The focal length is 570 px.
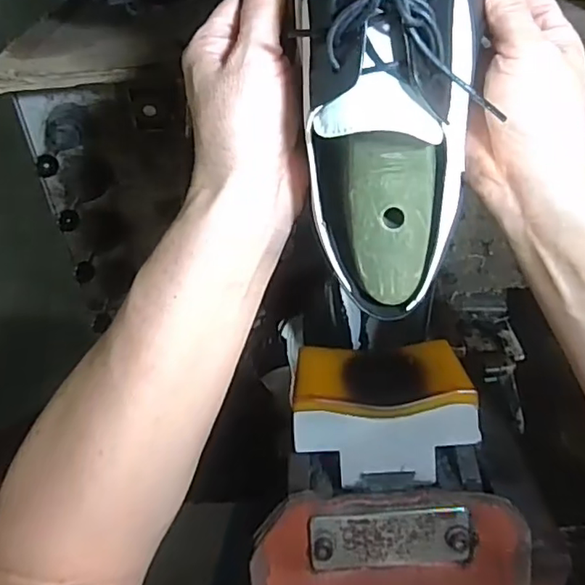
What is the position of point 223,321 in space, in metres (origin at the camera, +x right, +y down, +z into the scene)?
(-0.033, 0.009, 0.298)

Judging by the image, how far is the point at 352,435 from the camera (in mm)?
341

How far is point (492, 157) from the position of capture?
272 mm

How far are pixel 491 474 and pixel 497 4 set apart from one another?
0.892ft

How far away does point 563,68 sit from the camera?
0.796 feet

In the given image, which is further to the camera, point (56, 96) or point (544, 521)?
point (56, 96)

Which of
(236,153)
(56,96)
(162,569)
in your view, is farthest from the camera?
(162,569)

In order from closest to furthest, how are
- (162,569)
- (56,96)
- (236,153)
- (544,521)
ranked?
(236,153), (544,521), (56,96), (162,569)

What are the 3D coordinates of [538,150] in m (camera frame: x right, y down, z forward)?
(0.116, -0.068, 0.250)

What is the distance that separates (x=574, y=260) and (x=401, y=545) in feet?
0.59

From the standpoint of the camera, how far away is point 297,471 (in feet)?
1.17

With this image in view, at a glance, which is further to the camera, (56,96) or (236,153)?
(56,96)

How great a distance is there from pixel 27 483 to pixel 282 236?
0.17 meters

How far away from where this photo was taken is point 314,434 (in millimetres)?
340

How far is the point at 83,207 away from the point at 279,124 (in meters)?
0.46

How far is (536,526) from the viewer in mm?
355

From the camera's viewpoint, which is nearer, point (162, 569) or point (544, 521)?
point (544, 521)

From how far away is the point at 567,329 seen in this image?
303 millimetres

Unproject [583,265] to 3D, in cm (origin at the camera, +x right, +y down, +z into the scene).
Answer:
(14.2, -1.6, 27.1)

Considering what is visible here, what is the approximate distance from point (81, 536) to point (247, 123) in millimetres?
209

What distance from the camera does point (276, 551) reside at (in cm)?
35.5

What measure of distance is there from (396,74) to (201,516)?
0.55 metres

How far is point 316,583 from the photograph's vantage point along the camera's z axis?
35.5 centimetres
